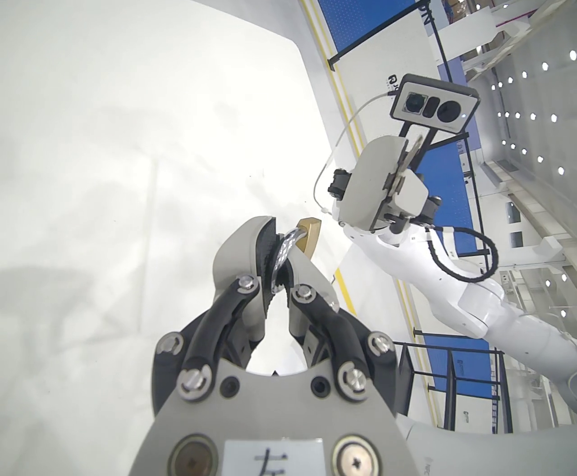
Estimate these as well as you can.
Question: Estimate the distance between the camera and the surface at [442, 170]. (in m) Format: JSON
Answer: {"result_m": 2.56}

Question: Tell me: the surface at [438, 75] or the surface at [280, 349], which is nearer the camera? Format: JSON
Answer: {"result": "surface at [280, 349]"}

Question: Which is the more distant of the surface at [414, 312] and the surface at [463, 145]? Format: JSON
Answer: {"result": "surface at [414, 312]"}

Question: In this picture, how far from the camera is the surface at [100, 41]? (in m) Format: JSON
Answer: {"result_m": 0.21}

